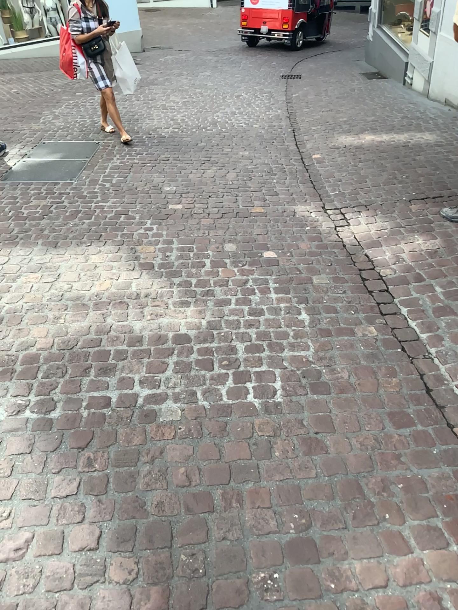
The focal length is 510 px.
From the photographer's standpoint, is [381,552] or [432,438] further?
[432,438]

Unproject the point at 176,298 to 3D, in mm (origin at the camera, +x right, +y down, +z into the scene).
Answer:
(-276, -3, 2723)

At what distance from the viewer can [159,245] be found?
3.27 m

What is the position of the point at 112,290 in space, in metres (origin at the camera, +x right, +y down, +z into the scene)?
(-0.63, -0.04, 2.79)

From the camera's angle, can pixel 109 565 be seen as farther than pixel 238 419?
No

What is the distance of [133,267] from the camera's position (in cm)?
302

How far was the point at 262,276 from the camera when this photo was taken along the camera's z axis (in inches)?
115

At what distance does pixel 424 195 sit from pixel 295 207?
38.8 inches

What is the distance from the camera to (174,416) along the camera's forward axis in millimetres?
1986

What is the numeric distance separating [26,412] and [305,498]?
1.12m

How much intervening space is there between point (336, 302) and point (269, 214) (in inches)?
48.4

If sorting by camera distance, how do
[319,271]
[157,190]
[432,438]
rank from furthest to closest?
1. [157,190]
2. [319,271]
3. [432,438]

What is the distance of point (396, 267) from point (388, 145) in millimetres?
2486

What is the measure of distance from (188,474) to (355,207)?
261 centimetres

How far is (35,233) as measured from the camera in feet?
11.3

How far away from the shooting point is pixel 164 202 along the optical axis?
3900 millimetres

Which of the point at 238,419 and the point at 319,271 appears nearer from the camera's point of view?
the point at 238,419

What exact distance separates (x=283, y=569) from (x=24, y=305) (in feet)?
6.17

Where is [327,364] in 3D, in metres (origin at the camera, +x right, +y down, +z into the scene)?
(0.44, 0.29, 2.24)

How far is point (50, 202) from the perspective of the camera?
391 cm

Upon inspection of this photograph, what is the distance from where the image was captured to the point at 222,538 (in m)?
1.54

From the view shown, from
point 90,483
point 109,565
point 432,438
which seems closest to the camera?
point 109,565

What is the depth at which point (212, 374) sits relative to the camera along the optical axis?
7.21 ft
